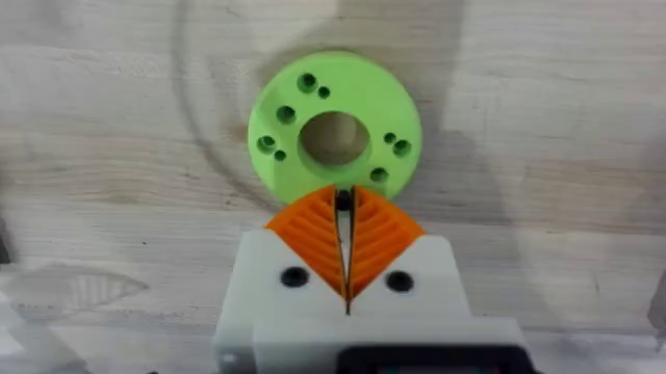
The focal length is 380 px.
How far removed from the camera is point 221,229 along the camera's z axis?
242 mm

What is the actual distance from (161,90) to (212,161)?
0.05 meters

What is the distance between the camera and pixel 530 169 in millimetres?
221

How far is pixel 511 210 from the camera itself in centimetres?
23.4

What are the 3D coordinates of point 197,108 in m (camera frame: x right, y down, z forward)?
(-0.076, -0.040, 0.207)

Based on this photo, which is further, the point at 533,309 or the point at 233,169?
the point at 533,309

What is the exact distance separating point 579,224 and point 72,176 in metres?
0.31

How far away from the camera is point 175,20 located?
18.7cm

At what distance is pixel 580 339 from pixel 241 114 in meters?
0.29

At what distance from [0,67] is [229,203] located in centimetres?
13.6

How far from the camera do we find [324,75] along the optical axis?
0.20m

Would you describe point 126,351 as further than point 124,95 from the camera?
Yes

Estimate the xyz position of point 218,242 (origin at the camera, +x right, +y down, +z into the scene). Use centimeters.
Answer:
(-7.8, 4.0, 24.7)

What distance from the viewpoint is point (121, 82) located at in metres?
0.20

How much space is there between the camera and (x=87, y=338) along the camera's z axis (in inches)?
11.41

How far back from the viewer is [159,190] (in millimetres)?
230

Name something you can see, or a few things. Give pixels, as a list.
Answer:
- lime-green ring [333, 131]

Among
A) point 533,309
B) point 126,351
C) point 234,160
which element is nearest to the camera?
point 234,160
